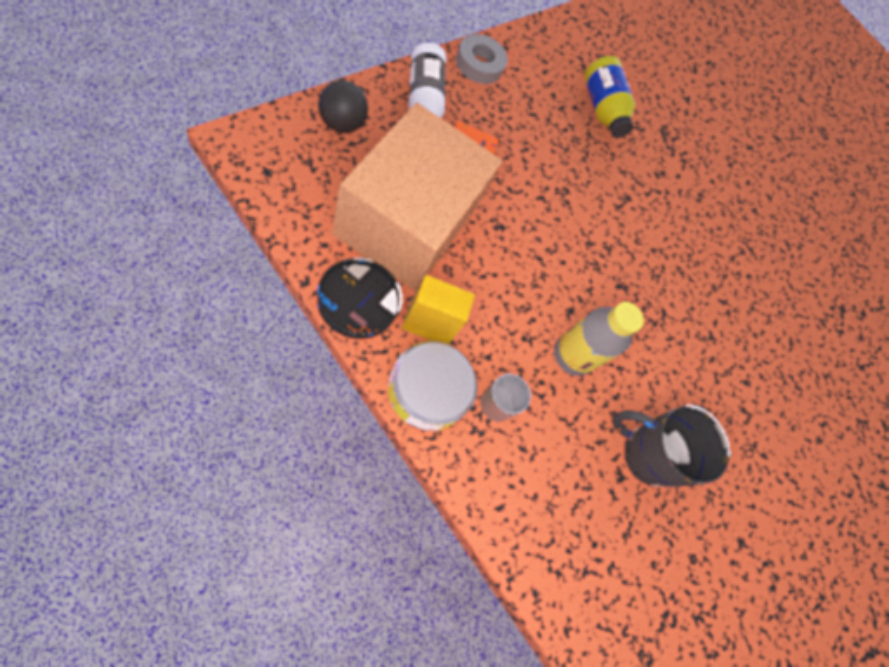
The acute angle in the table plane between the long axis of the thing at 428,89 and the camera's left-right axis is 89°.
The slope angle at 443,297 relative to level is 0°.
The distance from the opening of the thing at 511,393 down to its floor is 3.7 cm.
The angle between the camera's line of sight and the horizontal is 63°.
